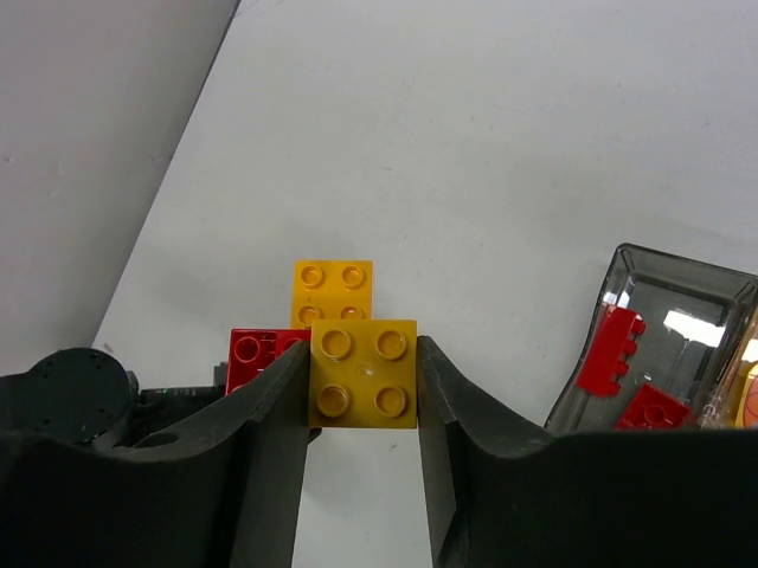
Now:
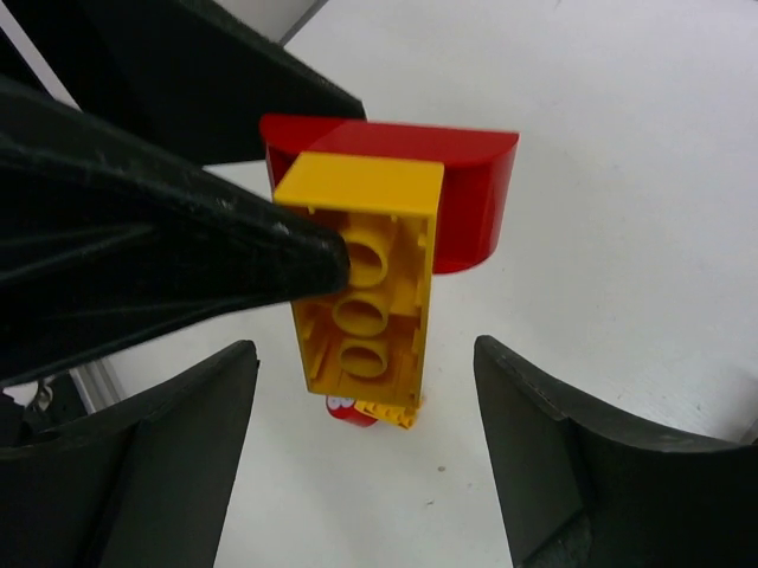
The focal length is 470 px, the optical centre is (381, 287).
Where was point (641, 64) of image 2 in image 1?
[471, 19]
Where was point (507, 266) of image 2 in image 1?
[407, 234]
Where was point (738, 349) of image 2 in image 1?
[593, 246]
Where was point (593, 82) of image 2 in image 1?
[438, 49]
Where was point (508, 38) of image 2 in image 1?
[365, 32]
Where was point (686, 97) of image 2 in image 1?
[512, 38]
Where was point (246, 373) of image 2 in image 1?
on the gripper
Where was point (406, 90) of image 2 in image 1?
[298, 107]
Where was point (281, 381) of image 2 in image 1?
hidden
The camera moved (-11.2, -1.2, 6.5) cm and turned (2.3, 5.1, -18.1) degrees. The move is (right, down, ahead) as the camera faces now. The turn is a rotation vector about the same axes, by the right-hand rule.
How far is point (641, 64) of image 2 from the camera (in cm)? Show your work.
Same point in image 1: (471, 19)
Lens distortion: small
Corrected for the turn = (471, 19) rotated by (-2.3, -5.1, 18.1) degrees = (500, 81)
Shift in x = 500 − 641 = -141 px
Pixels from centre = 500 − 381 = 119 px
Depth = (focal length × move right − pixels from centre × move ahead) ÷ shift = (470 × (-11.2) − 119 × 6.5) ÷ (-141) = (-5264 − 773.5) ÷ (-141) = -6037.5 ÷ (-141) = 42.8 cm
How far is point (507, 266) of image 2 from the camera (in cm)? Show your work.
Same point in image 1: (407, 234)
Lens distortion: small
Corrected for the turn = (407, 234) rotated by (-2.3, -5.1, 18.1) degrees = (378, 257)
Shift in x = 378 − 507 = -129 px
Pixels from centre = 378 − 381 = -3 px
Depth = (focal length × move right − pixels from centre × move ahead) ÷ shift = (470 × (-11.2) − (-3) × 6.5) ÷ (-129) = (-5264 − (-19.5)) ÷ (-129) = -5244.5 ÷ (-129) = 40.7 cm
